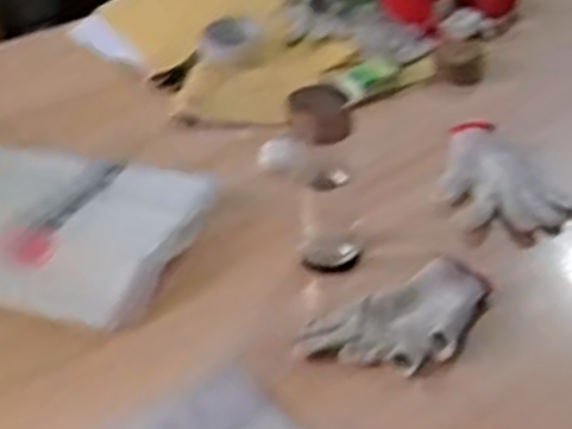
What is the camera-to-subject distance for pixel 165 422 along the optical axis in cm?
78.6

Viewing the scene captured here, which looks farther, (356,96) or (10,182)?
(356,96)

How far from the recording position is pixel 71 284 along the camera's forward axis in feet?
3.112

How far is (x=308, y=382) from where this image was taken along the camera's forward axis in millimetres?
835

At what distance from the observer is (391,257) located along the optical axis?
96.9 centimetres

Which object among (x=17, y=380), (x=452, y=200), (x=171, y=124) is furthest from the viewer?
(x=171, y=124)

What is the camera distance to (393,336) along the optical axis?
0.841 metres

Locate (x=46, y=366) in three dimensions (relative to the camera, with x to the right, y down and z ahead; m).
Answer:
(-0.211, 0.134, 0.859)

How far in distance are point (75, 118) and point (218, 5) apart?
1.027 feet

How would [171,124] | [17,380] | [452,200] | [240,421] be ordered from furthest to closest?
1. [171,124]
2. [452,200]
3. [17,380]
4. [240,421]

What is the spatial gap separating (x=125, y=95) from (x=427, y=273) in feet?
1.798

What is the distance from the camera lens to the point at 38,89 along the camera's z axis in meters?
1.288

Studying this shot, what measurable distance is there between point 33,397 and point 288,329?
228 millimetres

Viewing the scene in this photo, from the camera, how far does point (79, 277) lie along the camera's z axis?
95.4cm

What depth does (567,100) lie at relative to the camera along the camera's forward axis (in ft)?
4.360

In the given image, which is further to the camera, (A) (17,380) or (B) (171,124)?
(B) (171,124)

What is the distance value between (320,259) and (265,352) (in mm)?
142

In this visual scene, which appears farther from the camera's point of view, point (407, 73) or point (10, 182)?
point (407, 73)

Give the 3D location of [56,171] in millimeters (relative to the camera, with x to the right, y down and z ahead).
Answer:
(-257, -49, 1077)

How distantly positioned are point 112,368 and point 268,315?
0.150m

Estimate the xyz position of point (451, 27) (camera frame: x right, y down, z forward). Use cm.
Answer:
(23.9, -27.0, 131.5)

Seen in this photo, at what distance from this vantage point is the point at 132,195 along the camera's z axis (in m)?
1.033

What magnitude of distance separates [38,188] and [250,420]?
16.66 inches
